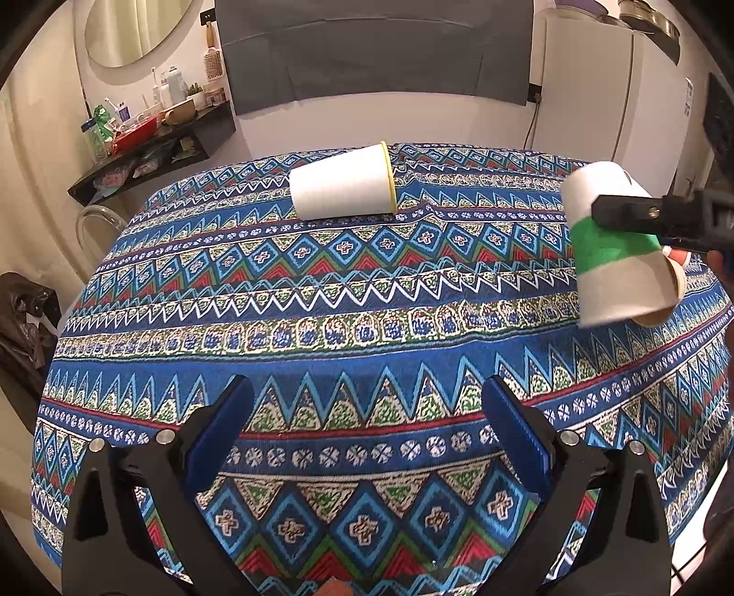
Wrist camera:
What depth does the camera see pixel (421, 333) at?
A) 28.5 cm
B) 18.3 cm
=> B) 18.3 cm
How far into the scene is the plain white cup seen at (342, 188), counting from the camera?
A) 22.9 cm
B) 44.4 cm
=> A) 22.9 cm
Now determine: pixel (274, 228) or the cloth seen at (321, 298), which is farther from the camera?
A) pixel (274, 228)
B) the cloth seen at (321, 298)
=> A) pixel (274, 228)
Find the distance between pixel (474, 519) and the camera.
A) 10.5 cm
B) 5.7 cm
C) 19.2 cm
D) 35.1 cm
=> A) 10.5 cm
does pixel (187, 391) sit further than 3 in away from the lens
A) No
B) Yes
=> B) Yes
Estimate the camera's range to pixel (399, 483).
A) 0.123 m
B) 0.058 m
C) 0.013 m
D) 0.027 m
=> A) 0.123 m
